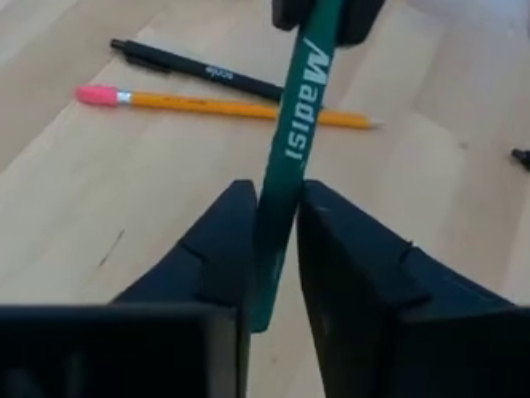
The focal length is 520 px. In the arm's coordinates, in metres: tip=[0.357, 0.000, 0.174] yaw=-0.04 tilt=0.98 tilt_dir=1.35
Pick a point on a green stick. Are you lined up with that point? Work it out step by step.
Green stick: at (296, 119)
Where the gripper would land if lowered vertically: (277, 213)
Offset right in the image ≈ -0.003 m
Offset up in the image ≈ 0.008 m
Image right, in the arm's axes = (cos(yaw), sin(yaw)) = (cos(-0.04), sin(-0.04)) = (0.999, -0.040)
Image up, in the arm's axes = (-sin(yaw), cos(yaw)) = (0.040, 0.999)
Move = offset right × image right + offset up × image up = -0.003 × (0.999, -0.040) + 0.008 × (0.040, 0.999) = (-0.003, 0.008) m
Goal = tip + move = (0.357, 0.000) + (-0.003, 0.008) = (0.354, 0.008) m
Length of the move = √((-0.003)² + 0.008²) = 0.009 m
Lined up (within 0.02 m)? 0.009 < 0.02, so yes
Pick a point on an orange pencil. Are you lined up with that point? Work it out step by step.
Orange pencil: at (225, 106)
Where the gripper would land if lowered vertically: (277, 213)
Offset right in the image ≈ 0.029 m, after correcting for the viewing angle (in raw pixels, the point is left of the landing spot)
Offset up in the image ≈ 0.151 m
Image right, in the arm's axes = (cos(yaw), sin(yaw)) = (cos(-0.04), sin(-0.04)) = (0.999, -0.040)
Image up, in the arm's axes = (-sin(yaw), cos(yaw)) = (0.040, 0.999)
Move = offset right × image right + offset up × image up = 0.029 × (0.999, -0.040) + 0.151 × (0.040, 0.999) = (0.035, 0.150) m
Goal = tip + move = (0.357, 0.000) + (0.035, 0.150) = (0.392, 0.150) m
Length of the move = √(0.035² + 0.150²) = 0.154 m
Lined up (within 0.02 m)? 0.154 ≥ 0.02, so no
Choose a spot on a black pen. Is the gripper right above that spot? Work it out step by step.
Black pen: at (192, 67)
Where the gripper would land if lowered vertically: (277, 213)
Offset right in the image ≈ 0.006 m, after correcting for the viewing angle (in raw pixels, the point is left of the landing spot)
Offset up in the image ≈ 0.176 m
Image right, in the arm's axes = (cos(yaw), sin(yaw)) = (cos(-0.04), sin(-0.04)) = (0.999, -0.040)
Image up, in the arm's axes = (-sin(yaw), cos(yaw)) = (0.040, 0.999)
Move = offset right × image right + offset up × image up = 0.006 × (0.999, -0.040) + 0.176 × (0.040, 0.999) = (0.013, 0.176) m
Goal = tip + move = (0.357, 0.000) + (0.013, 0.176) = (0.370, 0.176) m
Length of the move = √(0.013² + 0.176²) = 0.176 m
Lined up (within 0.02 m)? 0.176 ≥ 0.02, so no
